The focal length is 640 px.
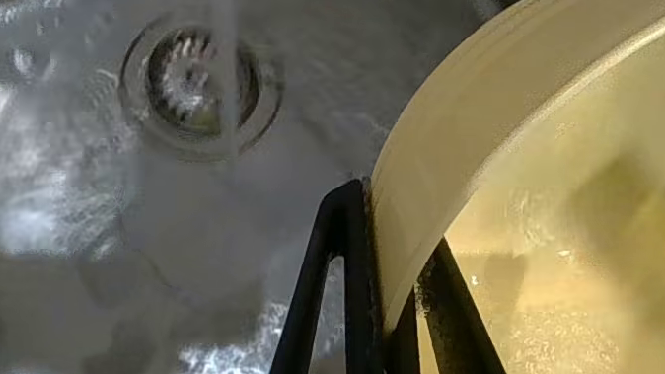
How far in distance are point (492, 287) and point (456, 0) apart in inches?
17.83

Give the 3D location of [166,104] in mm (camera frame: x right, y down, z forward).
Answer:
(-130, -64, 503)

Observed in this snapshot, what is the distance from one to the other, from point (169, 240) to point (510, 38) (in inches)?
15.64

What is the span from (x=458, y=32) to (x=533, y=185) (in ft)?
1.395

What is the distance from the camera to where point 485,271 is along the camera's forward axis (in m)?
0.169

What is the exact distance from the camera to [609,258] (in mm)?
174

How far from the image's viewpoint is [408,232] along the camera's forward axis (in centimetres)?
10.4

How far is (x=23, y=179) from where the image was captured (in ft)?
1.528

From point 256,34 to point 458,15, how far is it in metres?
0.177

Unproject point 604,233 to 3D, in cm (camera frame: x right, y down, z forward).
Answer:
(7.2, 1.3, 17.3)

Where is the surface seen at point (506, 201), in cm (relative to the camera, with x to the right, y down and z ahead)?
(4.4, 0.4, 16.5)

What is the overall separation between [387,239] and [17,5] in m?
0.471

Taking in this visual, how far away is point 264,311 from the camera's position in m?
0.470

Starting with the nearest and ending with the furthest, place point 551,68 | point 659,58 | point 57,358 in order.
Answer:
point 551,68, point 659,58, point 57,358

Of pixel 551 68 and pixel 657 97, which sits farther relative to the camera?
pixel 657 97

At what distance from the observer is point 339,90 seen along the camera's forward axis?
1.754ft

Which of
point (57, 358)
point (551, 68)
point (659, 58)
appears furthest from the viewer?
point (57, 358)

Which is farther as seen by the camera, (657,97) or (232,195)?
(232,195)

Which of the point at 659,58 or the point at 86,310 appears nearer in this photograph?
the point at 659,58

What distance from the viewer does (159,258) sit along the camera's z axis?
46.9 centimetres

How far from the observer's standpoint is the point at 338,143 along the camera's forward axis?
52.2 cm

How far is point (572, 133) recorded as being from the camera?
0.160 m
